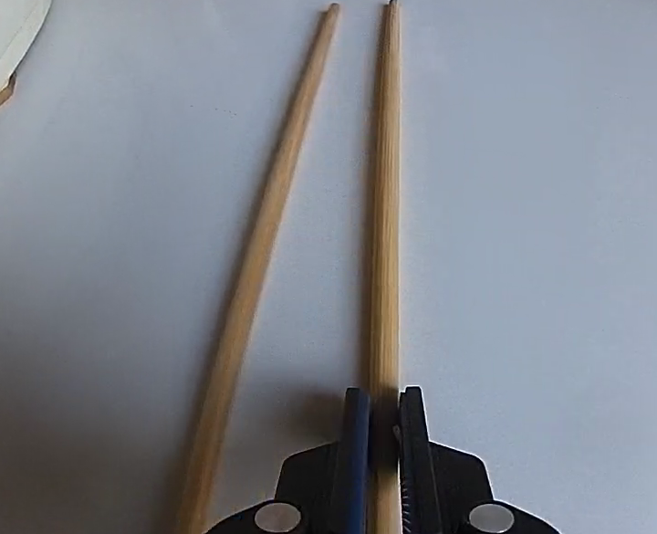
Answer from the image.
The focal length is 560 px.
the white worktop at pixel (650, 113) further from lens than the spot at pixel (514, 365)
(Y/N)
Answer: Y
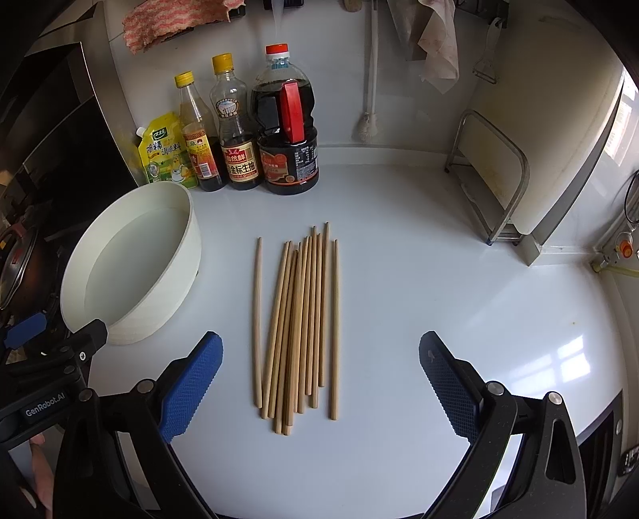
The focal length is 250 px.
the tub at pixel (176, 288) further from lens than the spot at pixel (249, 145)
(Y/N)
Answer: N
